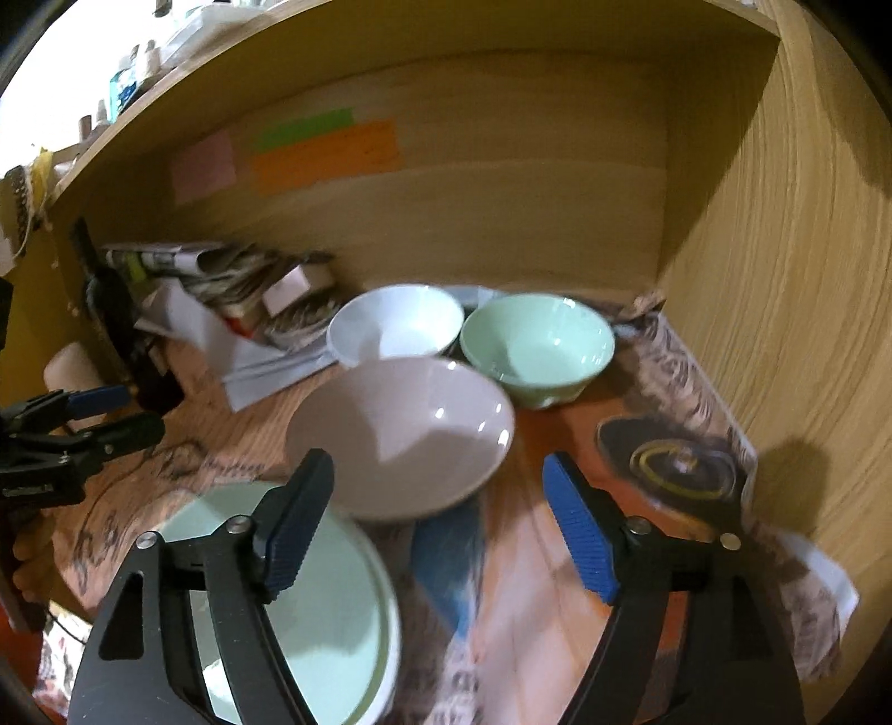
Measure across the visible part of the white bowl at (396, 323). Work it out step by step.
Actual size ≈ 14.7 cm
Edge pixels: (327, 332), (463, 313)
Size in pixels = √((463 − 327)² + (332 − 313)²) = 137 px
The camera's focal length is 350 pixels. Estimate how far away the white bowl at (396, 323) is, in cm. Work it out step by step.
Distance = focal length × actual size ÷ size in pixels = 350 × 14.7 ÷ 137 = 37.6 cm
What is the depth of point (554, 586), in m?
0.16
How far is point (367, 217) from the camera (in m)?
0.39
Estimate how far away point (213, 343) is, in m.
0.37
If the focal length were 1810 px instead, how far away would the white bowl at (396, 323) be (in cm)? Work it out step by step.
Distance = focal length × actual size ÷ size in pixels = 1810 × 14.7 ÷ 137 = 194.2 cm
